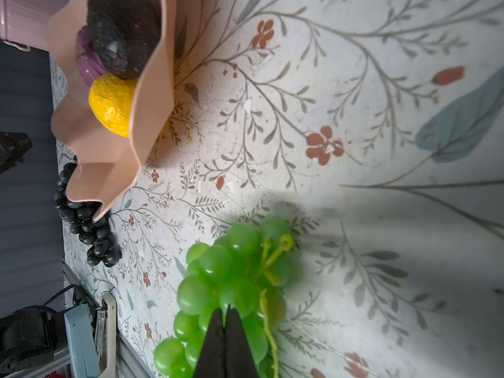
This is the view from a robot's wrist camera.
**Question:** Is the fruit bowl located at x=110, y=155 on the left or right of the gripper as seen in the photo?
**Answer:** Left

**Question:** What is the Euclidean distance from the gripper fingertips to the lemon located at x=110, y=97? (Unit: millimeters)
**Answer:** 186 millimeters

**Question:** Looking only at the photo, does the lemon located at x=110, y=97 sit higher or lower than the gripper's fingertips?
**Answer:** Higher

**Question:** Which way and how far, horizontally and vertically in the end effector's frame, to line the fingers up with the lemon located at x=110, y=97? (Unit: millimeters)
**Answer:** Left by 95 millimeters, up by 71 millimeters

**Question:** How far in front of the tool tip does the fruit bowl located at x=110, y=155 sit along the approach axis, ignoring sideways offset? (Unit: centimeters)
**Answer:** 18.9 centimeters

